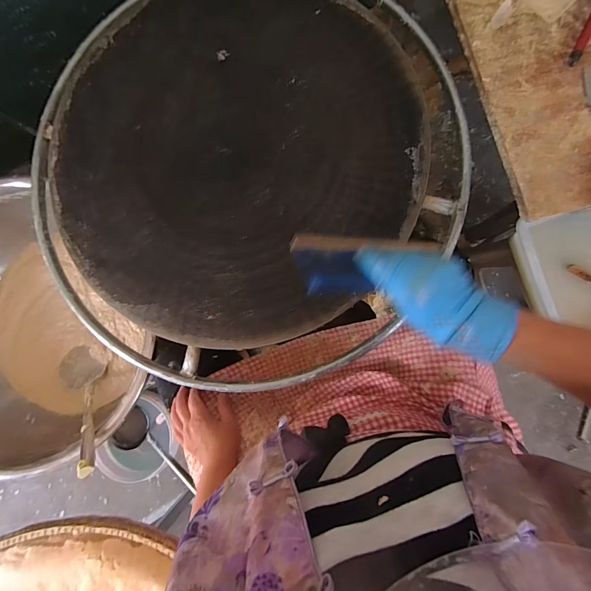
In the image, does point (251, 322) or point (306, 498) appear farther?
point (251, 322)

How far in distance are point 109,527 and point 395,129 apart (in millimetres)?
870

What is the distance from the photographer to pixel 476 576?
0.625 feet

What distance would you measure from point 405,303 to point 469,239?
0.827 m

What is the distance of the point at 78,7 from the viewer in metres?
0.781

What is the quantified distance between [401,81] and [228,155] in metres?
0.278

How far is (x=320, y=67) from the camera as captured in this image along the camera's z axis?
50.4cm

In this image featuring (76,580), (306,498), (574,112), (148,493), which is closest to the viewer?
(306,498)

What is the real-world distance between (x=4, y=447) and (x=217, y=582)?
2.648ft

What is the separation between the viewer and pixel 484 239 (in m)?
0.974

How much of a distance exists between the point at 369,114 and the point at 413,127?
0.067 meters

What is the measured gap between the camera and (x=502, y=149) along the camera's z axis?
1.602 feet

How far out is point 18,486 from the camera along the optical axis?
1192 millimetres

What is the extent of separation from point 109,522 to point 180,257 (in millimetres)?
552

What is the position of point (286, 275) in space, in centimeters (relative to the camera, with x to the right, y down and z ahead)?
(-1.1, -3.0, 49.6)

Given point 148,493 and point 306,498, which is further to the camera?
point 148,493

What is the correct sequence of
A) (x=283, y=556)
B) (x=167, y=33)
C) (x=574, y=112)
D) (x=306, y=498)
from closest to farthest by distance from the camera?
1. (x=283, y=556)
2. (x=306, y=498)
3. (x=574, y=112)
4. (x=167, y=33)

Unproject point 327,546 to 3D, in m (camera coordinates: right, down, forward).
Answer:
(0.024, 0.179, 0.246)

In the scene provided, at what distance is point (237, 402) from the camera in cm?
60.4

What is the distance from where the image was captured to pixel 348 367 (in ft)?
2.110

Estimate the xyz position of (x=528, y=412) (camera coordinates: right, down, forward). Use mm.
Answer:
(698, 347, 978)

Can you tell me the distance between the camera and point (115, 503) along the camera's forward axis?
1.133 metres

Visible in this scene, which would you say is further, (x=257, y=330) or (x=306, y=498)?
(x=257, y=330)
